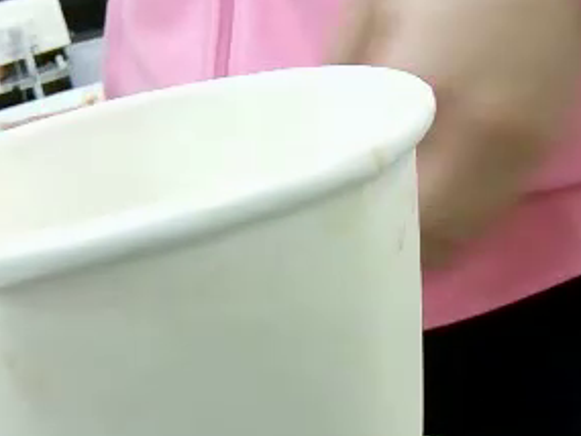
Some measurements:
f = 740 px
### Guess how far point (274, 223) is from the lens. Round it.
7 cm

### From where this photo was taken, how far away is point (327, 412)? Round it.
8 cm

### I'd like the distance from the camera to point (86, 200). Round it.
12 cm

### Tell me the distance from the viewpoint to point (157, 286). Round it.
7 cm

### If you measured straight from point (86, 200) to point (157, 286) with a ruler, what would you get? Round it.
6 cm

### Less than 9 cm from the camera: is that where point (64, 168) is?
No

